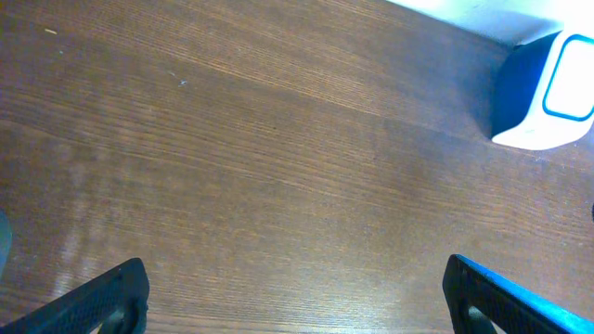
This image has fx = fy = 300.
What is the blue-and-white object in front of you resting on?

It is resting on a brown wood-grain surface.

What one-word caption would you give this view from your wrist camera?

Tabletop

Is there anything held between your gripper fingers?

No, my gripper fingers are open with nothing held between them.

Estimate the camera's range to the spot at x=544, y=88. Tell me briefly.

I'd say 32.6 cm.

